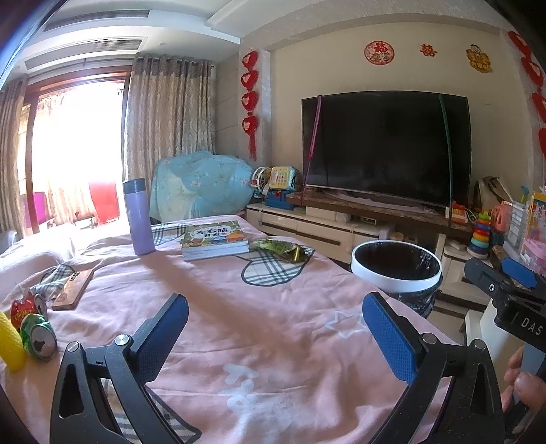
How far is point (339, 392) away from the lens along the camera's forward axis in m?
0.159

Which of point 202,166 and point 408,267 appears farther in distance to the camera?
point 202,166

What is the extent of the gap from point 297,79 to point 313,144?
2.555 feet

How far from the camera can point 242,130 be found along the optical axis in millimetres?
2023

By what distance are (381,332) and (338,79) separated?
1.793m

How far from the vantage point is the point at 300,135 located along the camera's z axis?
1690 mm

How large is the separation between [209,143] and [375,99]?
2093 mm

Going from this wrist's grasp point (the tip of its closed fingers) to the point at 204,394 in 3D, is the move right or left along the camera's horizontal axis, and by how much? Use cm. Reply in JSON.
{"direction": "left", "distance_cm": 7.2}

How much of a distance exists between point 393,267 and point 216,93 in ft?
9.602

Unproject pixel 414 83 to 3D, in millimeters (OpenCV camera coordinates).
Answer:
(932, -1018, 909)

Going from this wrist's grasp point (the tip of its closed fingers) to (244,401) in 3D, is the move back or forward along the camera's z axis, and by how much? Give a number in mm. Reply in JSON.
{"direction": "forward", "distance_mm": 24}

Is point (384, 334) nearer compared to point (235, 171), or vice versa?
point (384, 334)

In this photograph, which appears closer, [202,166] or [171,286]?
[171,286]

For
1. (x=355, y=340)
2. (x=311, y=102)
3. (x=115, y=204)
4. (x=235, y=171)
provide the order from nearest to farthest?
(x=355, y=340), (x=311, y=102), (x=235, y=171), (x=115, y=204)

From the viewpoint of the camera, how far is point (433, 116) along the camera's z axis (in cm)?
82.3

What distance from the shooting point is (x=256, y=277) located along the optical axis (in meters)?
0.383

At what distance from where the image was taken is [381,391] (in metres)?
0.150

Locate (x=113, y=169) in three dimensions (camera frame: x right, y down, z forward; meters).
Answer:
(-2.630, -1.044, 2.516)

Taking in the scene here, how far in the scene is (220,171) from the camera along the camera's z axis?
6.063 ft

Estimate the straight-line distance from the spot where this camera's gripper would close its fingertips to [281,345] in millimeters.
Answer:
140

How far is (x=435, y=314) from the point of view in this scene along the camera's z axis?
0.833 metres

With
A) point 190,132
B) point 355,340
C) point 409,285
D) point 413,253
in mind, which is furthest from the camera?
point 190,132

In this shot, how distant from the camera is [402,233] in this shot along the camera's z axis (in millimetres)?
1167

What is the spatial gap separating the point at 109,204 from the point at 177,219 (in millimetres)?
2134

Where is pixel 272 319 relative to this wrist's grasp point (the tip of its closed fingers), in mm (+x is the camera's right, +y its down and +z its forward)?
(-6, 83, 145)

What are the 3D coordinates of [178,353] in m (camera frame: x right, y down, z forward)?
(-0.119, 0.145, 0.206)

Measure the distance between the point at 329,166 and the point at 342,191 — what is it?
0.207 meters
